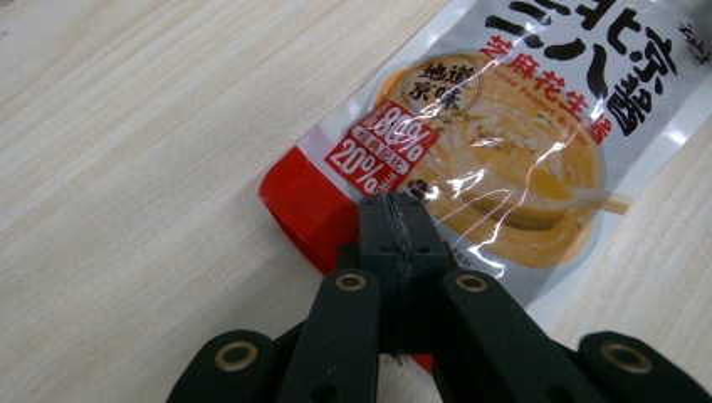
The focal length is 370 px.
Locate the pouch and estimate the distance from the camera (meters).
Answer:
(506, 151), 0.106 meters

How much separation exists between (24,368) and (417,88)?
5.54 inches

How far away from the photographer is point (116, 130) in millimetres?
119

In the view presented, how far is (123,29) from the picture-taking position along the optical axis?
12.7 cm

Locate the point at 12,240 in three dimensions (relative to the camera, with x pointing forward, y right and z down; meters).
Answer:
(0.110, -0.104, 0.012)

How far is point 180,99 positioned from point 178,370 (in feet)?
0.281

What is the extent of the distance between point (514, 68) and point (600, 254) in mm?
67

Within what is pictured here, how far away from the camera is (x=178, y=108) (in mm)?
122

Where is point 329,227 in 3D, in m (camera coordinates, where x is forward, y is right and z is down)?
(0.094, -0.007, 0.007)

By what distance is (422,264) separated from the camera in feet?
0.246

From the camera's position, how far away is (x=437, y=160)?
10.8 centimetres

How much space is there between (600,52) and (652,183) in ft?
0.166

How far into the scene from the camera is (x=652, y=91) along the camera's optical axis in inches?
4.54

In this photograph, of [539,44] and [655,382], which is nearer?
[655,382]

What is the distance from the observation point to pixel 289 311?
111mm

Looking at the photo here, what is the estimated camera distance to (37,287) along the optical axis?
0.352 ft

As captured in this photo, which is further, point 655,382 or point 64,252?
point 64,252
